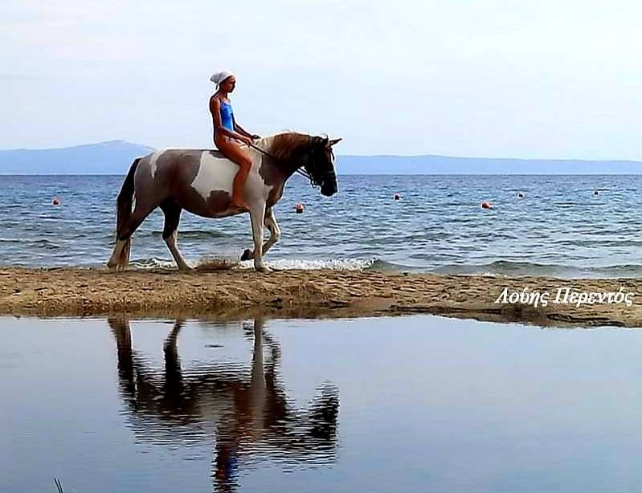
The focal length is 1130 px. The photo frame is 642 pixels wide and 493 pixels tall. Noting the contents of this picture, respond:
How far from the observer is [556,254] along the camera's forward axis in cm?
2191

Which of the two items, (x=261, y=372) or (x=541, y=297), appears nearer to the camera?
(x=261, y=372)

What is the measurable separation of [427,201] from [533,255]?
31.4m

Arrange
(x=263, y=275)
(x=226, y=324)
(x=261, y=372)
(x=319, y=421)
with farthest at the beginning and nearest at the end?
(x=263, y=275), (x=226, y=324), (x=261, y=372), (x=319, y=421)

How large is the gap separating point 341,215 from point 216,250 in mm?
12933

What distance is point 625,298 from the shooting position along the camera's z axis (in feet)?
37.7

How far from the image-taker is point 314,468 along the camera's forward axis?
5523 mm

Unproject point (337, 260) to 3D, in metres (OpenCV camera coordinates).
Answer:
(0.29, 0.24, 19.25)

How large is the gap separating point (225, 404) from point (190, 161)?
662 centimetres

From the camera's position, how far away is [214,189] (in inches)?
514

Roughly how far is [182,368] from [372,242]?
16134 mm

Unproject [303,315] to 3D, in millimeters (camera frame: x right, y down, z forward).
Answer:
(-170, 661, 10820)

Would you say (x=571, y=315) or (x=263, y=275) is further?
(x=263, y=275)

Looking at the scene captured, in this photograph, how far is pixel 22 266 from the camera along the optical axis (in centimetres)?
1878

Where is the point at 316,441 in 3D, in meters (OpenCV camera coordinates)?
(-0.03, 1.05, 6.05)

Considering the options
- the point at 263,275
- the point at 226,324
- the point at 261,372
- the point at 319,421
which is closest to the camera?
the point at 319,421

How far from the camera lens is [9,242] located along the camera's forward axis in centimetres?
2450

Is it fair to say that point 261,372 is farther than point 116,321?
No

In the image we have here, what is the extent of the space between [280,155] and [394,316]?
3.20 meters

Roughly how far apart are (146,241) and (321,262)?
7.55 meters

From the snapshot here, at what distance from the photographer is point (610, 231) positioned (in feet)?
92.7

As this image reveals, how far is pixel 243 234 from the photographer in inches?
1031

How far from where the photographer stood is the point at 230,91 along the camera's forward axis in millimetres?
13094
